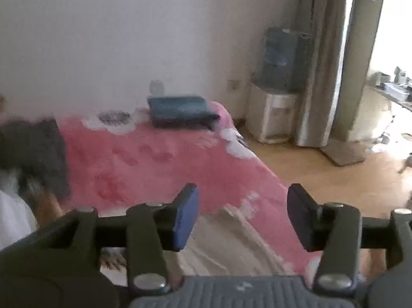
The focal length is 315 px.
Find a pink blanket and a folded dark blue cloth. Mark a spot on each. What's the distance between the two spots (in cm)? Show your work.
Pink blanket: pixel (155, 161), depth ≈ 96.2 cm
Folded dark blue cloth: pixel (179, 112), depth ≈ 119.3 cm
Offset across the image ≈ 16.2 cm
Depth offset = 119.3 − 96.2 = 23.1 cm
Distance = √(offset across the image² + depth offset²) = √(16.2² + 23.1²) = 28.2 cm
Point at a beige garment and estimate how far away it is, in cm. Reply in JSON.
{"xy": [227, 245], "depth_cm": 65.9}
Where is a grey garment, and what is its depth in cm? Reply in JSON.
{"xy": [34, 153], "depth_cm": 63.6}
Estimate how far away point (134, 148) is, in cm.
101.2
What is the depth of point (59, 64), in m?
1.679
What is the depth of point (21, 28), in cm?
148.7
